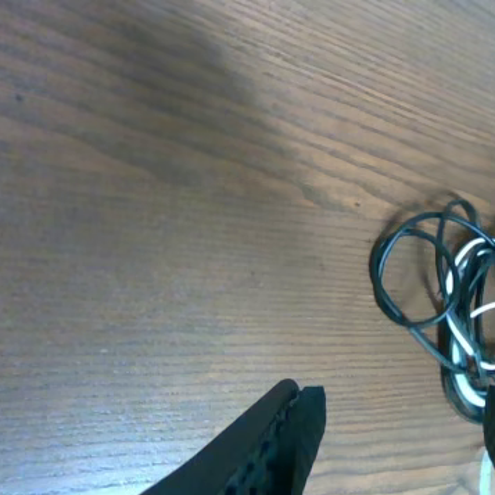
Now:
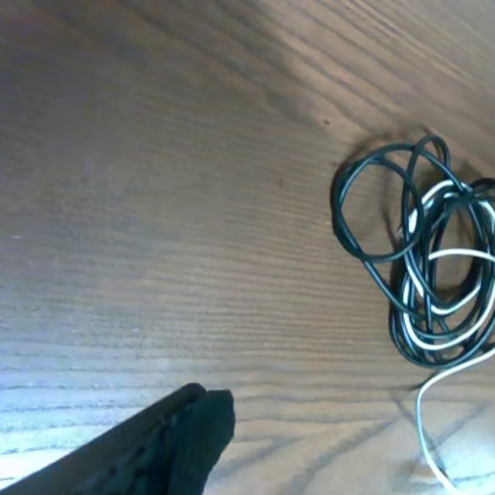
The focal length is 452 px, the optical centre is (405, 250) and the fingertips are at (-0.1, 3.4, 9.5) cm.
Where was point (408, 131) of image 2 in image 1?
[435, 198]
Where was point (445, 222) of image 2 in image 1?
[484, 278]
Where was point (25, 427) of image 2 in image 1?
out of view
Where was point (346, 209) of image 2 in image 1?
[385, 281]
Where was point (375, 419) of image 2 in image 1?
[439, 484]
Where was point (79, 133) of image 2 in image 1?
[147, 253]
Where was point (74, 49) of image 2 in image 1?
[139, 184]
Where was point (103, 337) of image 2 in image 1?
[178, 431]
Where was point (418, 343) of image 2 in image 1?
[474, 401]
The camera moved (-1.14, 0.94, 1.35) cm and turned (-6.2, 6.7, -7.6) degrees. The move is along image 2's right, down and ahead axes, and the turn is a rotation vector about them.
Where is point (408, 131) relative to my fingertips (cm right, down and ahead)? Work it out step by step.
In image 1: (435, 198)
Lens distortion: small
Corrected for the turn = (435, 198) rotated by (6.2, -6.7, 7.6) degrees = (392, 149)
Disparity in y = 149 - 131 = 18 px
Pixels from centre = 149 - 250 = -101 px
Depth = (focal length · move down - pixels from centre · move ahead) / disparity = (452 · 0.94 - (-101) · 1.35) / 18 = (424.88 - (-136.35)) / 18 = 561.23 / 18 = 31.2 cm
Right of the camera = (x - centre x) · depth / focal length = (408 - 405) · 31.2 / 452 = 0.2 cm
Down from the camera = (y - centre y) · depth / focal length = (131 - 250) · 31.2 / 452 = -8.2 cm
Offset = (right, down, depth) - fingertips = (0.2, -8.2, 31.2) - (-0.1, 3.4, 9.5) = (0.3, -11.6, 21.7) cm
Would closing now pinch that exact spot? no
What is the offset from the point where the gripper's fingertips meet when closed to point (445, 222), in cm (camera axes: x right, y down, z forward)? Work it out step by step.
In image 1: (484, 278)
Lens distortion: small
Corrected for the turn = (484, 278) rotated by (6.2, -6.7, 7.6) degrees = (429, 236)
Disparity in x = 429 - 445 = -16 px
Pixels from centre = 429 - 405 = 24 px
Depth = (focal length · move right - pixels from centre · move ahead) / disparity = (452 · (-1.14) - 24 · 1.35) / (-16) = (-515.28 - 32.4) / (-16) = -547.68 / (-16) = 34.2 cm
Right of the camera = (x - centre x) · depth / focal length = (445 - 405) · 34.2 / 452 = 3.0 cm
Down from the camera = (y - centre y) · depth / focal length = (222 - 250) · 34.2 / 452 = -2.1 cm
Offset = (right, down, depth) - fingertips = (3.0, -2.1, 34.2) - (-0.1, 3.4, 9.5) = (3.1, -5.5, 24.7) cm
Would closing now pinch that exact spot? no
